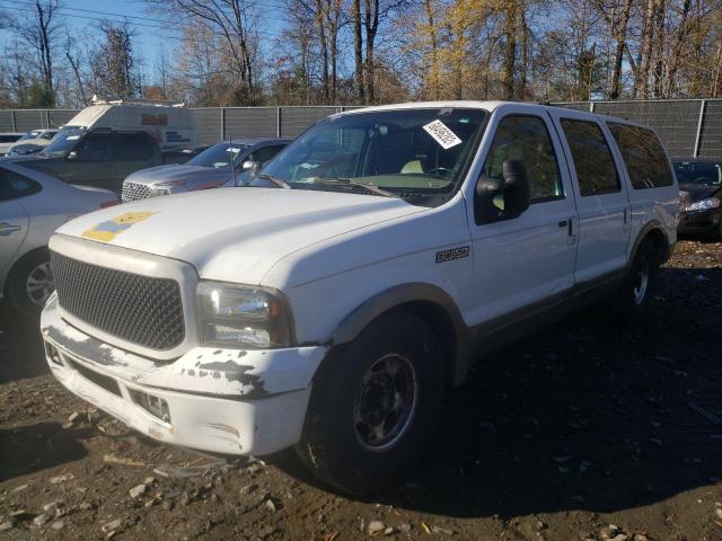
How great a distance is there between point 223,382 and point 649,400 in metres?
3.19

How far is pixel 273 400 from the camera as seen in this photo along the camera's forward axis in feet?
7.88

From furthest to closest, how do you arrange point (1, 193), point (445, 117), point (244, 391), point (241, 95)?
point (241, 95)
point (1, 193)
point (445, 117)
point (244, 391)

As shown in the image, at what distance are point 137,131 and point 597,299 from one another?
10.1 meters

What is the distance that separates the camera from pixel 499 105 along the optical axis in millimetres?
3863

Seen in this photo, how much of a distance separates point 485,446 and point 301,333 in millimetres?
1608

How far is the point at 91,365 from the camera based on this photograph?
2.81 meters

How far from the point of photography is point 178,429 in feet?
8.25

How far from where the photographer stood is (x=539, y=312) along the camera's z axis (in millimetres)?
4035

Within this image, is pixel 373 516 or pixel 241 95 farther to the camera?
pixel 241 95

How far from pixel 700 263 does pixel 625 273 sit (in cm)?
452

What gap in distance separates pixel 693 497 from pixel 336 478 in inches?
72.7

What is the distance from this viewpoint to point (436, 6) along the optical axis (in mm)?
23109

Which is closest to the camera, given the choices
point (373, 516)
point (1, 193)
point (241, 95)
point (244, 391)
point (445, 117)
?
point (244, 391)

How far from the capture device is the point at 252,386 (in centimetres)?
236

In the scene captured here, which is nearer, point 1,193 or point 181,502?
point 181,502

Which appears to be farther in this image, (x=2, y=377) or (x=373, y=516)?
(x=2, y=377)

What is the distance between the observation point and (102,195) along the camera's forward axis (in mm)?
6137

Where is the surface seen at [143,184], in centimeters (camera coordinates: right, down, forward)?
(-340, -135, 940)

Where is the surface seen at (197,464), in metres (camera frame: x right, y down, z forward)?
(-0.89, 1.06, 3.29)

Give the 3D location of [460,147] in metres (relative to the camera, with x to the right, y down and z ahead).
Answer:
(0.60, -0.74, 3.60)

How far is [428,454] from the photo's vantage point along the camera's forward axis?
3.39 metres

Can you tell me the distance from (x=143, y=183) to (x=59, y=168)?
2.57 m
